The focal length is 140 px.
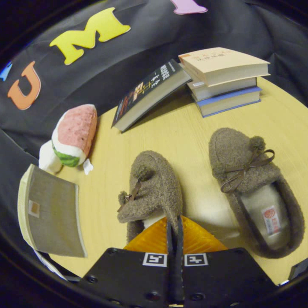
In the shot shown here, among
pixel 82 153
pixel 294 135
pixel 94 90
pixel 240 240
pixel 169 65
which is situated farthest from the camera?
pixel 94 90

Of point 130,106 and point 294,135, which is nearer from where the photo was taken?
point 294,135

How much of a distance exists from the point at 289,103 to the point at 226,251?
41.9 cm

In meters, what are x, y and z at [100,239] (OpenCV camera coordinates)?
(-0.137, 0.219, 0.241)

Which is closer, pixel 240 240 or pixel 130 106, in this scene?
pixel 240 240

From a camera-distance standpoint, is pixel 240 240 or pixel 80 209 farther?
pixel 80 209

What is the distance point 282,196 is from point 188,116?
295 mm

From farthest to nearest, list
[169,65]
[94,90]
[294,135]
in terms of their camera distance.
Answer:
[94,90] → [169,65] → [294,135]

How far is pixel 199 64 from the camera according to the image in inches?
9.47

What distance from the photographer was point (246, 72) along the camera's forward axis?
0.19 m

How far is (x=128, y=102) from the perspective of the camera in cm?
39.4

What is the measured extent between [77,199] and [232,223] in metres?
0.40

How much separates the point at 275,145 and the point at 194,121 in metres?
0.20

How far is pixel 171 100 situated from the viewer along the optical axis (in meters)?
0.42

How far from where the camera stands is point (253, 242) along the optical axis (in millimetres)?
113

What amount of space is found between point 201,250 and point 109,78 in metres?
0.72

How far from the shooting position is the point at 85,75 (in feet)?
1.64

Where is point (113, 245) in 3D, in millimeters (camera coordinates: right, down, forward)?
(-99, 216, 217)

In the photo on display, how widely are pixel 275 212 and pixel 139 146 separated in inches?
12.92

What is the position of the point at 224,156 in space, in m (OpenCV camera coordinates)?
(0.088, 0.004, 0.158)

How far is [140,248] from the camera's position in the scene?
0.255ft

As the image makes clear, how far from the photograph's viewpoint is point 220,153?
0.16m

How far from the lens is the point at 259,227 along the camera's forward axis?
0.12 meters
